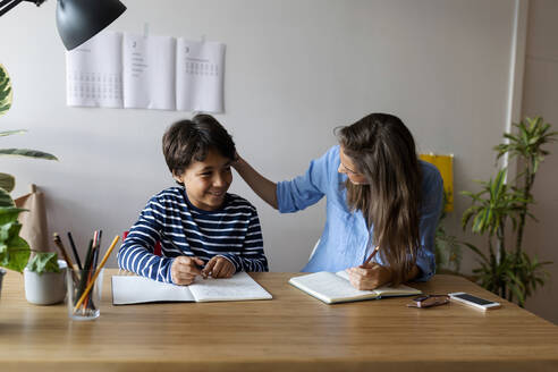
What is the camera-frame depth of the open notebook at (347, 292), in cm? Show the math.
Edge pixels: (288, 281), (420, 293)
Actual span parallel to the image plane ≈ 36.2 cm
Span in the image = √((420 - 288)² + (293 - 281)²) = 133 px
Focal length ≈ 460 px
Distance from the camera = focal length · actual span / span in the image = 460 · 36.2 / 133 = 125.2 cm
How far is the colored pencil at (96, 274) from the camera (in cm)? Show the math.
Edge pixels: (119, 235), (75, 311)
Actual span parallel to the image plane ≈ 18.3 cm
Span in the image = √((119 - 75)² + (311 - 235)²) = 88 px
Distance from the camera = focal length · actual span / span in the image = 460 · 18.3 / 88 = 95.7 cm
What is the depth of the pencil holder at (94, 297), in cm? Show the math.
Edge pixels: (68, 270), (69, 316)
Actual span parallel to the image plane ≈ 9.4 cm
Span in the image = √((69 - 68)² + (316 - 270)²) = 46 px
Distance from the camera = focal length · actual span / span in the image = 460 · 9.4 / 46 = 94.0 cm
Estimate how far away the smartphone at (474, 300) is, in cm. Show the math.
Edge pixels: (448, 293), (496, 307)
Actual span parallel to the image plane ≈ 13.5 cm
Span in the image = √((496 - 448)² + (307 - 293)²) = 50 px
Distance from the camera = focal length · actual span / span in the image = 460 · 13.5 / 50 = 124.2 cm
